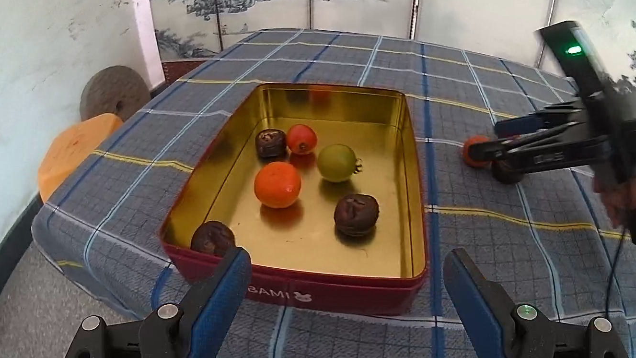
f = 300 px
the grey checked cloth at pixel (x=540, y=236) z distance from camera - 23cm
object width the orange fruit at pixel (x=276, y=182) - 4cm
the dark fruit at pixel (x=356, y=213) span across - 3cm
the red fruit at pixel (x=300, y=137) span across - 3cm
